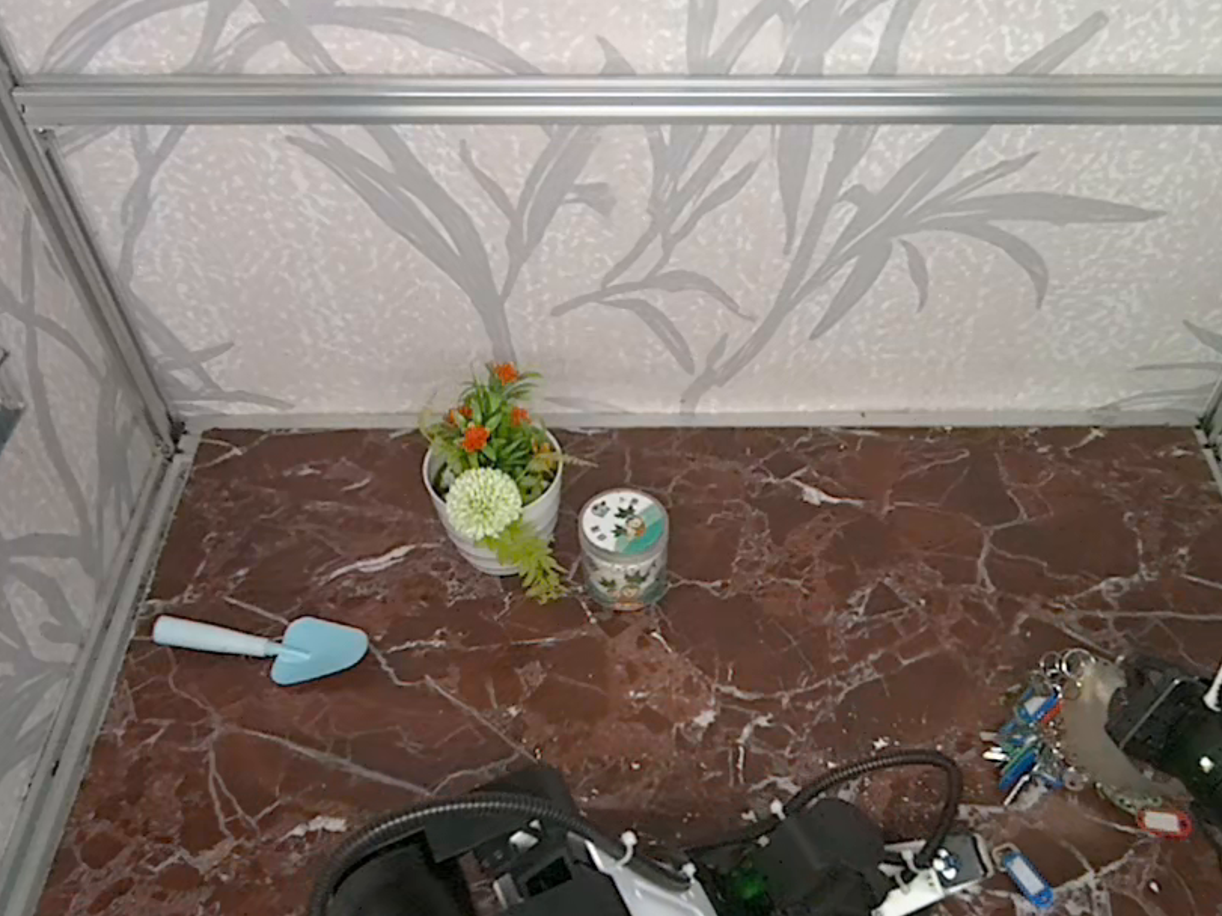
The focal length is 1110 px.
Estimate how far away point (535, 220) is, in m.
1.095
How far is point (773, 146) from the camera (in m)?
1.040
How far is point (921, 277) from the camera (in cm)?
115.6
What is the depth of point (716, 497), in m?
1.177
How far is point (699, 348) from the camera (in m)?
1.223
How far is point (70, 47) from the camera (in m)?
0.950
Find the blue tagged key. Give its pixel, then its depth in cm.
(1016, 867), 91.0 cm
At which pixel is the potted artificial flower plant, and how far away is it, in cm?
(496, 476), 96.7 cm
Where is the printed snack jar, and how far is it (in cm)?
(626, 534), 103.4 cm
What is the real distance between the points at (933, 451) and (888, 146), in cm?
34.3
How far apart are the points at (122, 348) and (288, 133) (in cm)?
31.2
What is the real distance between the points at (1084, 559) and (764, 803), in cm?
43.4
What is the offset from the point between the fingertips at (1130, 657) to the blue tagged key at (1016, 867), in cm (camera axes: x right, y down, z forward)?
-5.5, 18.3, 8.9
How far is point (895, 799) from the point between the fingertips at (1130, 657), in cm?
24.0
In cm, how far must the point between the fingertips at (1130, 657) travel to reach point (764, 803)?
32.2
